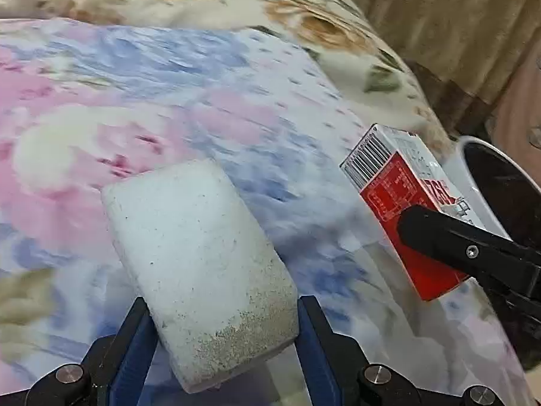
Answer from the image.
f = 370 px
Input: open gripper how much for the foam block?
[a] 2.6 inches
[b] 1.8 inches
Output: b
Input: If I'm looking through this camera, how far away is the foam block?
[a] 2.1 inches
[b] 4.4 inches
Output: b
